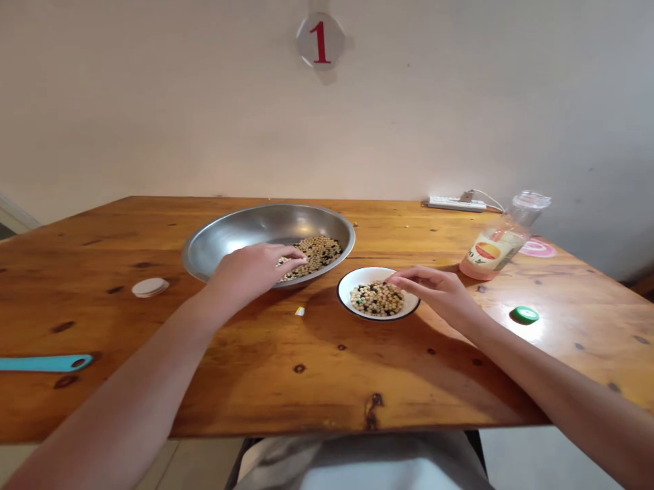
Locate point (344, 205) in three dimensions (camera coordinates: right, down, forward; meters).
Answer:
(0.057, -0.163, 0.659)

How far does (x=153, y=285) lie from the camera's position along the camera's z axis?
1.199ft

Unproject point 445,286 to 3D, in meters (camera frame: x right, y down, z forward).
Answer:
(0.135, 0.063, 0.226)

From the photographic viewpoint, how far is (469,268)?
344 mm

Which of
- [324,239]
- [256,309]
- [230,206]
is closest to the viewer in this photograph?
[256,309]

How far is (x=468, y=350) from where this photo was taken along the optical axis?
0.241 m

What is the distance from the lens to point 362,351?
0.252m

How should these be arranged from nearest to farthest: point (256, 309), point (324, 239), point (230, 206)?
point (256, 309) < point (324, 239) < point (230, 206)

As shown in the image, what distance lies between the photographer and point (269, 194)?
0.718m

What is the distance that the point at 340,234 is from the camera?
377mm

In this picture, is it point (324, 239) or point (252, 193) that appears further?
point (252, 193)

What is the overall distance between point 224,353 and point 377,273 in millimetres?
235

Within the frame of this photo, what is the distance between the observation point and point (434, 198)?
64.6 cm

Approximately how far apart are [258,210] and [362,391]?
1.243 ft

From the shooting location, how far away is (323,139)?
63.6 cm

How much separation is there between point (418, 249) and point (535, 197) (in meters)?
0.220

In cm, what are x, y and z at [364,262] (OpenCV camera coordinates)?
(7.3, 4.5, 40.1)

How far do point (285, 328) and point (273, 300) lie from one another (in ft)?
0.200

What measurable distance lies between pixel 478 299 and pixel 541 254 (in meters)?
0.252

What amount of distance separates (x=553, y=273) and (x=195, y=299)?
1.849 ft

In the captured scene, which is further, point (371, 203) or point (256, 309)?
point (371, 203)

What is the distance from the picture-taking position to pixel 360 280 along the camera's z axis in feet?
1.089
